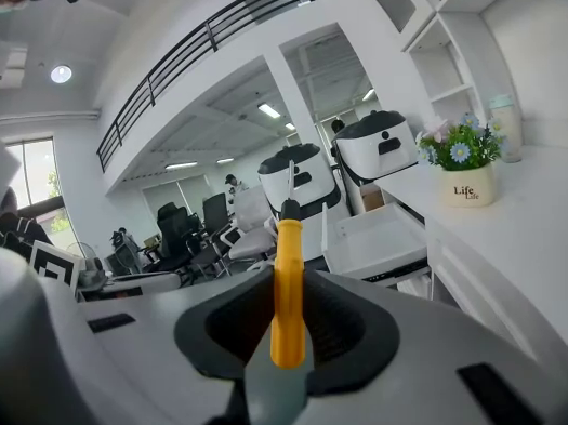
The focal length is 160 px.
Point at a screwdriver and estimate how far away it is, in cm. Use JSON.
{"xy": [287, 282], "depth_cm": 10.1}
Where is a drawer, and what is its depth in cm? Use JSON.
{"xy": [377, 237], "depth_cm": 62.0}
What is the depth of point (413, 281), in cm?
47.9
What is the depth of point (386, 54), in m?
0.947
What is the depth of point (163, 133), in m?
2.358
